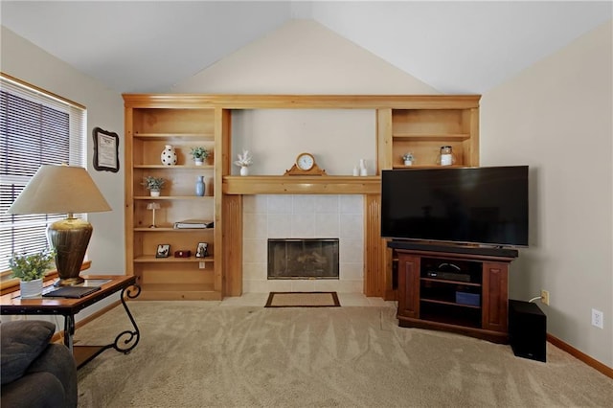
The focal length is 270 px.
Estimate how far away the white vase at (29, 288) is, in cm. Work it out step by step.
Edge pixels: (20, 288), (42, 288)
Real span ≈ 14.0 cm
Span in pixels = 42 - 20 = 22 px
Depth = focal length × real span / span in pixels = 270 × 14.0 / 22 = 171.8 cm
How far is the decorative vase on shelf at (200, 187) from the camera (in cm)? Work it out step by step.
Edge pixels: (200, 175), (200, 196)
Real span ≈ 24.4 cm
Span in pixels = 196 - 175 = 21 px
Depth = focal length × real span / span in pixels = 270 × 24.4 / 21 = 313.7 cm
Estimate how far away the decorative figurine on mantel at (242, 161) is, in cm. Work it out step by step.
Edge pixels: (248, 150), (240, 175)
Real span ≈ 30.5 cm
Span in pixels = √((248 - 240)² + (175 - 150)²) = 26 px
Depth = focal length × real span / span in pixels = 270 × 30.5 / 26 = 316.7 cm
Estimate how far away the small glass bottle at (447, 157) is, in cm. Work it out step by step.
Edge pixels: (446, 145), (446, 166)
Real span ≈ 24.4 cm
Span in pixels = 166 - 145 = 21 px
Depth = focal length × real span / span in pixels = 270 × 24.4 / 21 = 313.7 cm
